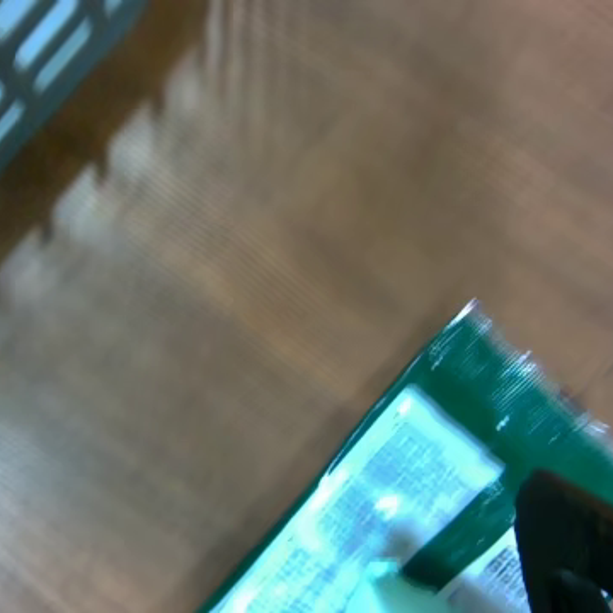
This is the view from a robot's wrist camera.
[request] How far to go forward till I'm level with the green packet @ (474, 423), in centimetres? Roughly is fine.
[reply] 12
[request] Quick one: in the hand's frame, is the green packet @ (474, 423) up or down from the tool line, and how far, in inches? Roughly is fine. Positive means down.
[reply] 3
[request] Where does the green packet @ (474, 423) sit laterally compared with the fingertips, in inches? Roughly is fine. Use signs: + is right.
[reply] 4
